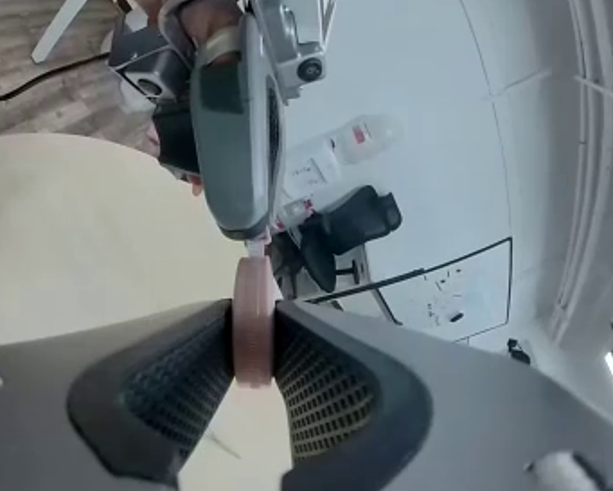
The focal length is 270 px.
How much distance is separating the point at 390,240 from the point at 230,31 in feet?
8.63

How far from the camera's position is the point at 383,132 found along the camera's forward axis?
168.3cm

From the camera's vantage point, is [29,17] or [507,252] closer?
[29,17]

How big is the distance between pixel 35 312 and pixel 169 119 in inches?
12.11

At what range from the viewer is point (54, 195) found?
0.28m

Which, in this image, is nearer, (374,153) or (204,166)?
(204,166)

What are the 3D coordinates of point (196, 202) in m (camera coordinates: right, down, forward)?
(-0.249, -0.091, 0.583)

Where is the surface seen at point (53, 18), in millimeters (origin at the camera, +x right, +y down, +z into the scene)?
(-1360, -1134, 723)

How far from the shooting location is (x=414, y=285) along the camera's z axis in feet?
5.90

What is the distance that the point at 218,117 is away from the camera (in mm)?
99

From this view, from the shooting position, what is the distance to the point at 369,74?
1.59 metres

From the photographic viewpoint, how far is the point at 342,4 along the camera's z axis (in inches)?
50.05

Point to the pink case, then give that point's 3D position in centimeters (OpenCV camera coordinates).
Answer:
[254,337], at (-1.7, 3.2, 9.5)

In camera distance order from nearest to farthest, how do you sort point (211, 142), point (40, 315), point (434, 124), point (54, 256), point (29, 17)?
point (211, 142), point (40, 315), point (54, 256), point (29, 17), point (434, 124)

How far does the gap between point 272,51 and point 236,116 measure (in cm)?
7.4

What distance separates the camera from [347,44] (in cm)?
145.2

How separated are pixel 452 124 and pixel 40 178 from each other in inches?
90.60

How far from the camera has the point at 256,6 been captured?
102 mm
